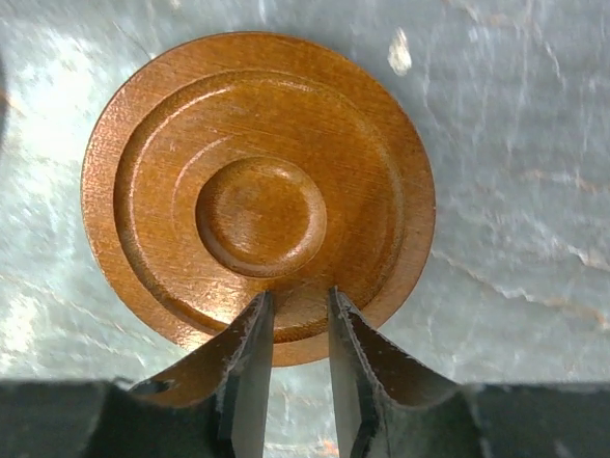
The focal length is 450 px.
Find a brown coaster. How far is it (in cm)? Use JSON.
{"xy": [256, 181], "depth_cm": 14.1}
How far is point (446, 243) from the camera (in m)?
0.15
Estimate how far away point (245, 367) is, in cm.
8.9
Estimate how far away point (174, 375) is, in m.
0.08
